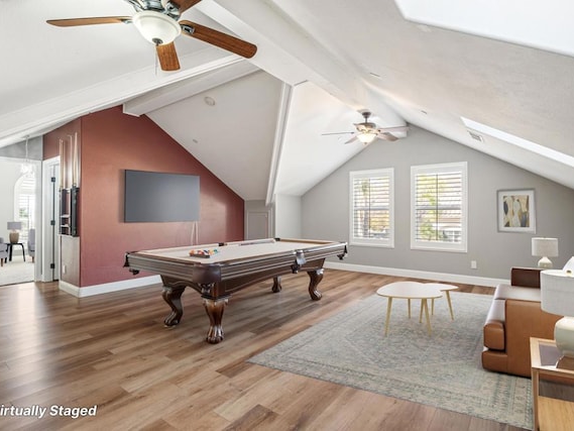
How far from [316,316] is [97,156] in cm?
411

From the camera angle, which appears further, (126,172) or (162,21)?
(126,172)

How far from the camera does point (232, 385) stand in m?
2.45

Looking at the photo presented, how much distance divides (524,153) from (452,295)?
2.21 meters

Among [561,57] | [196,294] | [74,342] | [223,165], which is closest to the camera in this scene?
[561,57]

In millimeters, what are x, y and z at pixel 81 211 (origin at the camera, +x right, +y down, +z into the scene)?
(-3079, -60, 5138)

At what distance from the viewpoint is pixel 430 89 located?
2.74 metres

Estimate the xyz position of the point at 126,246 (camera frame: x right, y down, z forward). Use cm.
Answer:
(-264, 52, 564)

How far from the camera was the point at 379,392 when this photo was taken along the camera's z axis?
2.31 meters

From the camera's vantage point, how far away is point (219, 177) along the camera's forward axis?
23.4 ft

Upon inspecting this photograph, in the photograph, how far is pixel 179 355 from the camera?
9.68 ft

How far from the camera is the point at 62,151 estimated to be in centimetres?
561

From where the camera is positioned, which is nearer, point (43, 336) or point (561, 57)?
point (561, 57)

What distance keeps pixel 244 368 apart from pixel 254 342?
55 cm

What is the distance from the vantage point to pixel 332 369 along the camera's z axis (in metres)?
2.65

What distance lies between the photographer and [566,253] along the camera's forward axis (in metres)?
4.97

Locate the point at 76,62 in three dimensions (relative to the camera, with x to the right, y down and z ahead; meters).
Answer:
(-1.91, -1.39, 3.11)

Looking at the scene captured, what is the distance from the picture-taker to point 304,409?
2.13m

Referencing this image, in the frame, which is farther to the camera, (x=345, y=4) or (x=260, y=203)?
(x=260, y=203)

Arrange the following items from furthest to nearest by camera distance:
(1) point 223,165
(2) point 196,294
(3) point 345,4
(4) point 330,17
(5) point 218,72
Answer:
1. (1) point 223,165
2. (2) point 196,294
3. (5) point 218,72
4. (4) point 330,17
5. (3) point 345,4

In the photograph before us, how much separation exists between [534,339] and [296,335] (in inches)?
79.6

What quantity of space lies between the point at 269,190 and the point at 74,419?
5.09 metres

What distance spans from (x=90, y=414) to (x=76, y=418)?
0.24 feet
